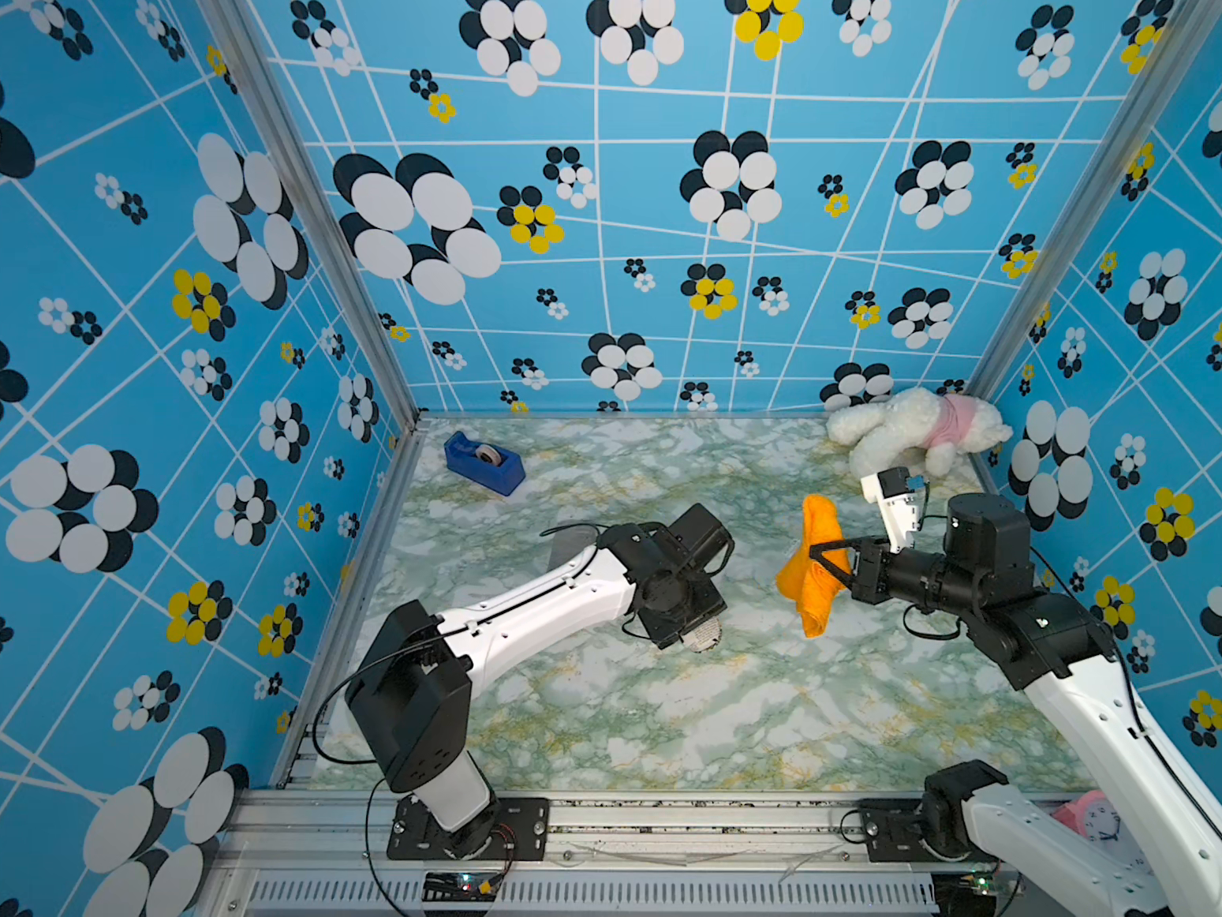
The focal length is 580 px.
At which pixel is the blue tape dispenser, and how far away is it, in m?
(501, 471), 1.072 m
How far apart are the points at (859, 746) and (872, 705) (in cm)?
6.2
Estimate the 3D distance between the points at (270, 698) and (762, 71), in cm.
112.0
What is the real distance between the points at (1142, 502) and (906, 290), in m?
0.490
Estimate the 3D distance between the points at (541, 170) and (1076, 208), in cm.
82.7
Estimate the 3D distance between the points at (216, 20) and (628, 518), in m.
0.879
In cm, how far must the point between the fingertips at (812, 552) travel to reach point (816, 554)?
1.2
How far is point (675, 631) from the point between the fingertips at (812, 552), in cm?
19.4
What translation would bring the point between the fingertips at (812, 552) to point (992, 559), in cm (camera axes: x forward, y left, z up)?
-17.8, -11.5, 1.9
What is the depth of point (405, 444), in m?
1.235
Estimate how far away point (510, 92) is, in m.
0.811
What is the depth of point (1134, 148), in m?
0.815
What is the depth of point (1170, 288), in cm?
78.1
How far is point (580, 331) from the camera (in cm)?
111.0
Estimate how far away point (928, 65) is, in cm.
78.4
